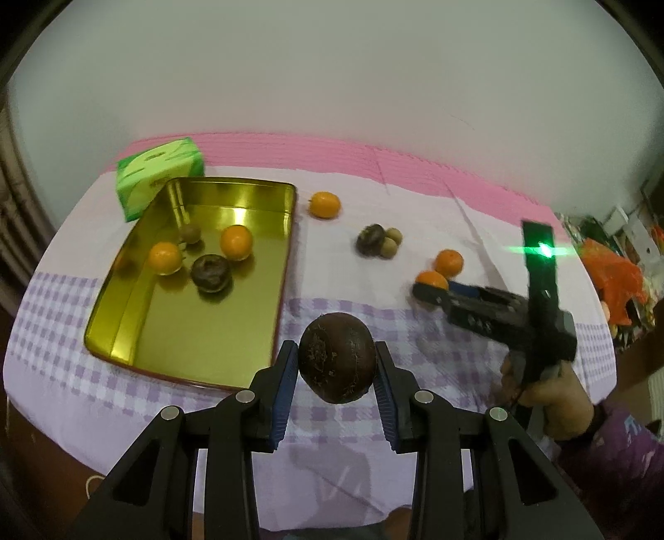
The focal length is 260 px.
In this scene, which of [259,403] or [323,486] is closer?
[259,403]

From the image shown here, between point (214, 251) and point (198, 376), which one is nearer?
point (198, 376)

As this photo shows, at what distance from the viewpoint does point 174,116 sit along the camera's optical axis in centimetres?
39.5

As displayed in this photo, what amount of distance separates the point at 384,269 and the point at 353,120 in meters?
0.352

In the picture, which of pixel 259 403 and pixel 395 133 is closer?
pixel 259 403

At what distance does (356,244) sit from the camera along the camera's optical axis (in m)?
0.317

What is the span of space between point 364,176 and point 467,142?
0.301 m

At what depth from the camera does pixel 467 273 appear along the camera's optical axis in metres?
0.333

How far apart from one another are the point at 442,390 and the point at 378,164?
0.410 metres

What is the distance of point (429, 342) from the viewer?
256 mm

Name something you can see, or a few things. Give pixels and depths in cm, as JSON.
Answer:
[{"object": "gold tin", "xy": [187, 332], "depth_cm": 21.2}, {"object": "round dark brown fruit", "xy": [337, 357], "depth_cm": 10.2}, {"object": "green box", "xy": [160, 175], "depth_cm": 25.9}]

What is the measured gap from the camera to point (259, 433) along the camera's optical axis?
0.064m

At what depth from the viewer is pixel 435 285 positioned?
0.267 meters

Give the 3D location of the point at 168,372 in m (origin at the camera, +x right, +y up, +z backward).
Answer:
(-0.149, -0.083, -0.187)

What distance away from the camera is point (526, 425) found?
168 millimetres

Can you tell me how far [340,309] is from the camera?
25.0 centimetres

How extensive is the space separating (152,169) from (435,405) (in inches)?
14.77

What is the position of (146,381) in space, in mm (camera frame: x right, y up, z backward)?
(-171, -92, -175)
